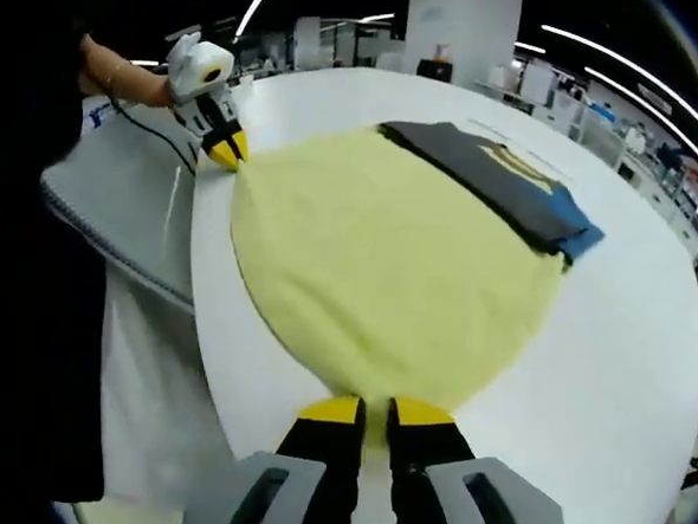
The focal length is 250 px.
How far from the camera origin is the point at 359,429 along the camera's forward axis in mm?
81

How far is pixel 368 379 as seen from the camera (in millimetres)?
119

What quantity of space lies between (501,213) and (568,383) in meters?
0.173

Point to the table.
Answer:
[619,319]

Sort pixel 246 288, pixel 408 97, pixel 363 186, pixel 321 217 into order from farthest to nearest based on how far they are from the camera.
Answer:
pixel 408 97 > pixel 363 186 > pixel 321 217 > pixel 246 288

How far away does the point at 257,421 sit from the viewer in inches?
4.16

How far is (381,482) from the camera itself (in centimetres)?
8.3

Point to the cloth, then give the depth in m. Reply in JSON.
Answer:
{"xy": [380, 260], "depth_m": 0.177}

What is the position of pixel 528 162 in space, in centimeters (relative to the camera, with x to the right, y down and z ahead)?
(30.6, -18.3, 33.3)

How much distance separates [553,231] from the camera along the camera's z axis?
0.185 m

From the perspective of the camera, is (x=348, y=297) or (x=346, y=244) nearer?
(x=348, y=297)

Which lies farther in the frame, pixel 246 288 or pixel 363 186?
pixel 363 186

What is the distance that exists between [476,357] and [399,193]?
0.167 metres

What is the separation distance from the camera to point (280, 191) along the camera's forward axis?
24.5 centimetres

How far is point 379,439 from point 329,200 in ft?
0.641

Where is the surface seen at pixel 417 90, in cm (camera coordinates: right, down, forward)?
(22.4, -62.3, 72.5)

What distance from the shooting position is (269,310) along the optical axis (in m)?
0.151

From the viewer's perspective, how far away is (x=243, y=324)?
146 mm

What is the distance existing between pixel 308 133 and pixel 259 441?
40.4 centimetres

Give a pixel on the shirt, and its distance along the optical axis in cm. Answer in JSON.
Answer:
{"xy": [501, 183], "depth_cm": 25.0}
